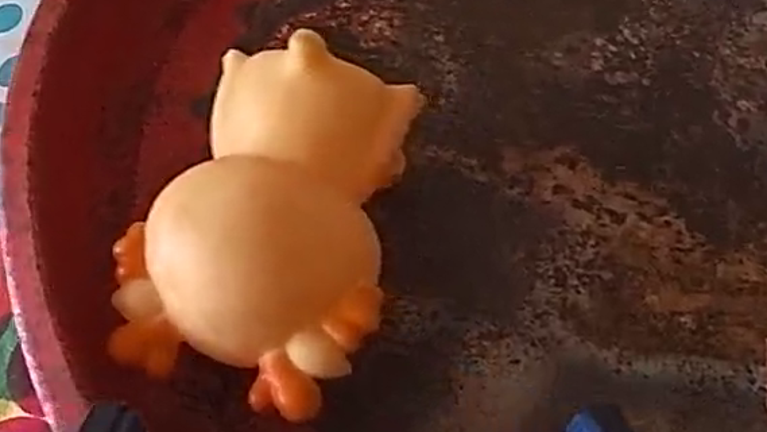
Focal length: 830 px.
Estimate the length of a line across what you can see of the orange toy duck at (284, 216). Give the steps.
Real size ≈ 7.0 cm
Edges: (209, 355), (364, 69)
Apparent size = √((364 − 209)² + (355 − 69)²) = 325 px
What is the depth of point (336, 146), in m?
0.176
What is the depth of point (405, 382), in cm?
18.9
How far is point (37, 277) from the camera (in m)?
0.164
